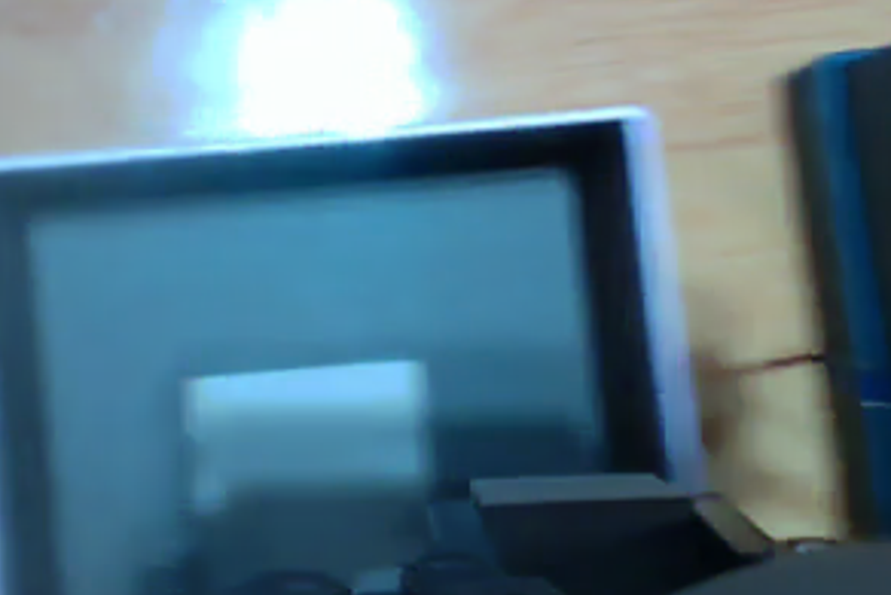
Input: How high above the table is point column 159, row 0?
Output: Its height is 0 millimetres.
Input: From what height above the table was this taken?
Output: The camera is at 355 millimetres.
